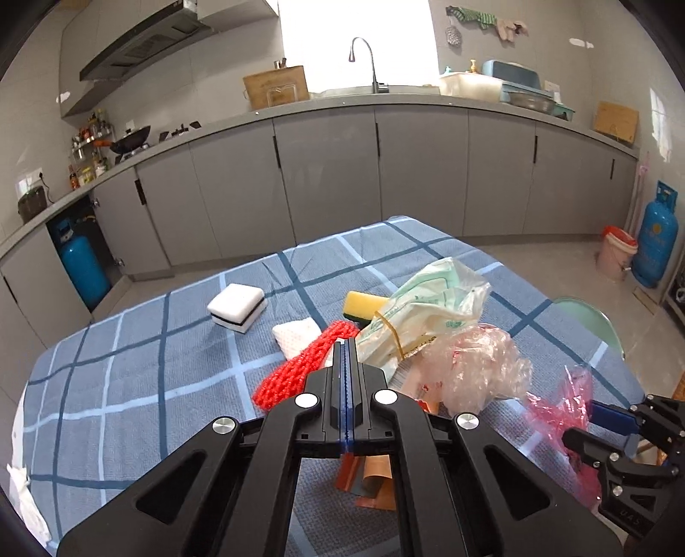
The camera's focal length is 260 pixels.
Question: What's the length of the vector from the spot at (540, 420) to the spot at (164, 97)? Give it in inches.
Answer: About 88.2 in.

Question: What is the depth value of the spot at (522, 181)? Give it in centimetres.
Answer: About 104.6 cm.

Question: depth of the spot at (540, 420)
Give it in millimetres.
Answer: About 159 mm.

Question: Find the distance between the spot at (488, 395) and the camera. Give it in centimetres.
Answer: About 13.9 cm.

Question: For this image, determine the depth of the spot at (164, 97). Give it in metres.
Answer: About 1.195 m.

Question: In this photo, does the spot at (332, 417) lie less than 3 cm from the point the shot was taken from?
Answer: No.

